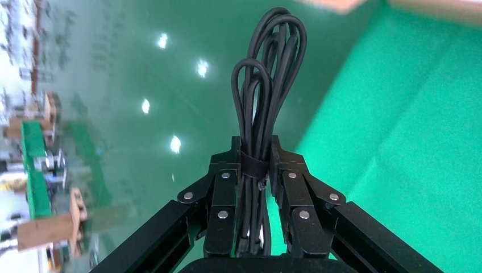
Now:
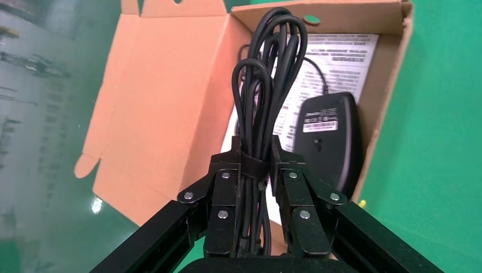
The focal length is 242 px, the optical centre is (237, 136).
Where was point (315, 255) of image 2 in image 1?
on the gripper
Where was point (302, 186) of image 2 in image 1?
on the gripper
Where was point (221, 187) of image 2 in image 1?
on the gripper
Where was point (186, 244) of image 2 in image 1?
on the gripper
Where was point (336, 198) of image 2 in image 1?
on the gripper
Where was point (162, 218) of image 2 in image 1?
on the gripper
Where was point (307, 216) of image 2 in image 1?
on the gripper
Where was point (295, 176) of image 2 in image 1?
on the gripper
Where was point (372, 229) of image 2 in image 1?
on the gripper
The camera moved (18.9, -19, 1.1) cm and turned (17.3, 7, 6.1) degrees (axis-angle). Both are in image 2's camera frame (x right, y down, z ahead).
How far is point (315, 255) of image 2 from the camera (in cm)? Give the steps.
Same point in image 1: it moves with the camera, so can't triangulate
Estimated depth ≈ 7.7 cm
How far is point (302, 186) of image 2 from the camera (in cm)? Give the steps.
Same point in image 1: it moves with the camera, so can't triangulate
Estimated depth ≈ 10.8 cm
